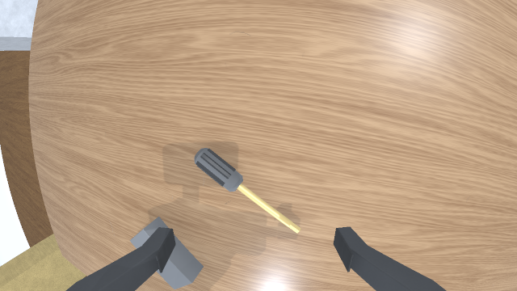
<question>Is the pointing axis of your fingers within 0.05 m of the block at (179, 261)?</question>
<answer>no</answer>
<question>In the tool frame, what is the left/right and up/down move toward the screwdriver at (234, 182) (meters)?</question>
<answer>left by 0.015 m; up by 0.001 m</answer>
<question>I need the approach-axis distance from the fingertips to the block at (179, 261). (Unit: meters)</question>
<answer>0.091 m</answer>
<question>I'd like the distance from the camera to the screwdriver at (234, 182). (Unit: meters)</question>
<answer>0.178 m</answer>
